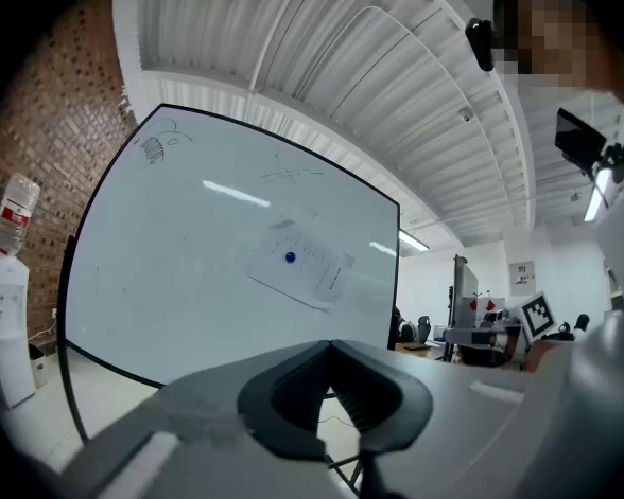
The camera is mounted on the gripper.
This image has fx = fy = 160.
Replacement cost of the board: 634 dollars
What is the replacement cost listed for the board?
The listed replacement cost is 634 dollars.
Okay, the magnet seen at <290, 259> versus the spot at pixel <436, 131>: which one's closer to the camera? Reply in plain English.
The magnet seen at <290, 259> sits closer.
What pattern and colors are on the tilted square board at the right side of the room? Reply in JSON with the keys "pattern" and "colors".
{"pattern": "blocky fiducial-style marker", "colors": ["black", "white"]}
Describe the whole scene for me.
A dark gripper points toward a large, black-framed board in a room with a ribbed white ceiling. A brick wall and a water dispenser with a bottle on top are on the left. On the right are desks, chairs and other equipment.
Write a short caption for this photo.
A wide-angle view from a gripper shows a large whiteboard in a bright indoor workspace.
